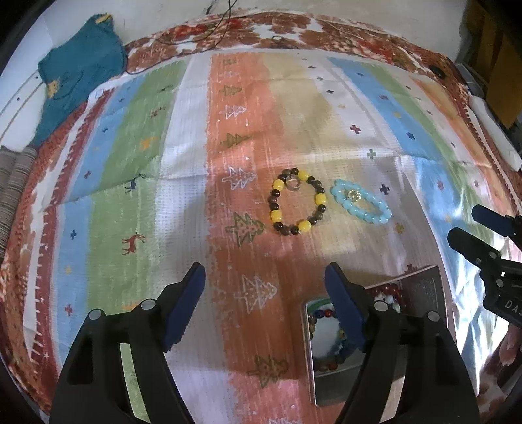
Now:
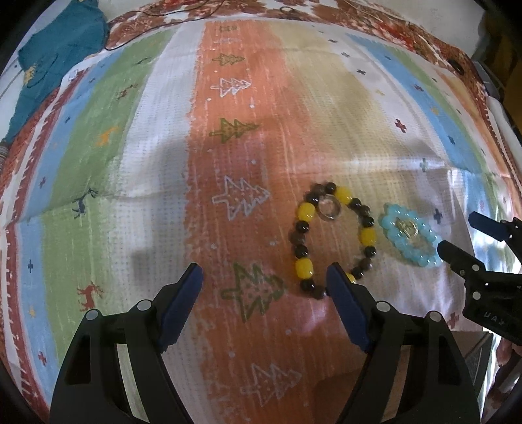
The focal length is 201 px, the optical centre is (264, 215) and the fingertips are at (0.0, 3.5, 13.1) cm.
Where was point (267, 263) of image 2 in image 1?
[253, 213]
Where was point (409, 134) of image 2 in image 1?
[361, 134]
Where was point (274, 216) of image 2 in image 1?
[258, 188]
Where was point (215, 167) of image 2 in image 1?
[223, 161]
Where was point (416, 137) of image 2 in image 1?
[368, 135]
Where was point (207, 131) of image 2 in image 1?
[218, 141]
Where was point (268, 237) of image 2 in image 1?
[255, 199]
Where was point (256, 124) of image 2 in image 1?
[248, 136]
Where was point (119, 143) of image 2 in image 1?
[158, 147]
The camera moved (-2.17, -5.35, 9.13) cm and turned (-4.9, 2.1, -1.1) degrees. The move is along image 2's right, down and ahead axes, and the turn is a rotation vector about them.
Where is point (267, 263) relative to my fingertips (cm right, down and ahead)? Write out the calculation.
Same point in image 1: (253, 213)
Lens distortion: small
Corrected for the turn = (253, 213) rotated by (4.9, -2.1, 1.1) degrees = (246, 195)
Shift in y = 195 - 263 = -68 px
Pixels from centre = 195 - 215 = -20 px
Depth = (focal length × move down - pixels from centre × move ahead) / shift = (201 × (-5.35) - (-20) × 9.13) / (-68) = (-1075.35 - (-182.6)) / (-68) = -892.75 / (-68) = 13.1 cm
Right of the camera = (x - centre x) × depth / focal length = (267 - 264) × 13.1 / 201 = 0.2 cm
Down from the camera = (y - centre y) × depth / focal length = (263 - 215) × 13.1 / 201 = 3.1 cm
From the fingertips = (right, down, depth) - fingertips = (0.2, 3.1, 13.1) - (0.0, 3.5, 13.1) = (0.2, -0.4, 0.0) cm
If I closed now, would that point be between the fingertips? yes
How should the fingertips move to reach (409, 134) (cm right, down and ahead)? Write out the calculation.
Same point in image 1: (361, 134)
Lens distortion: too large to triangulate
Estimated depth ≈ 17.6 cm
Right of the camera ≈ 16.9 cm
Down from the camera ≈ -9.4 cm
From the fingertips = (right, down, depth) - fingertips = (16.9, -9.4, 17.6) - (0.0, 3.5, 13.1) = (16.9, -12.9, 4.5) cm
If I closed now, would that point be between the fingertips? no
